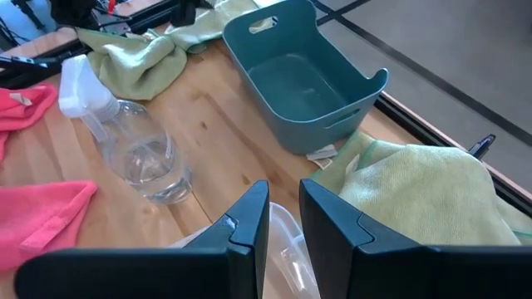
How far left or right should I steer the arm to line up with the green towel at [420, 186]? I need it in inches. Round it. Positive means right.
+7
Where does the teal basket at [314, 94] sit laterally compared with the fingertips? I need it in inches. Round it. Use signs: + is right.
+3
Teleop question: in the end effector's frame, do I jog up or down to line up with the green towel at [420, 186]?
down
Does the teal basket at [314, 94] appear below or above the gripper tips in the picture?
above
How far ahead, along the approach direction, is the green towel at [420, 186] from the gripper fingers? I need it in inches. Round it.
8
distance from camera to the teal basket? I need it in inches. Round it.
21
